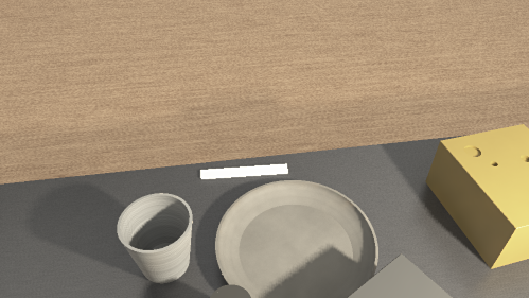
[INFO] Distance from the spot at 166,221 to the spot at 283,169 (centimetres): 18.3
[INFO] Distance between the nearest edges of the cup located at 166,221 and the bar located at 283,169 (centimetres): 10.3
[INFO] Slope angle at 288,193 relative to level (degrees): 31
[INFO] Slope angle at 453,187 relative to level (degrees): 90
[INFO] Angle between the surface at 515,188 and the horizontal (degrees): 0
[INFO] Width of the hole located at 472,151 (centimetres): 2.0
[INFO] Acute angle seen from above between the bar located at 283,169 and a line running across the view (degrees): 6
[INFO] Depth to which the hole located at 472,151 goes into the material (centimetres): 0.3
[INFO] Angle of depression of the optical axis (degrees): 43
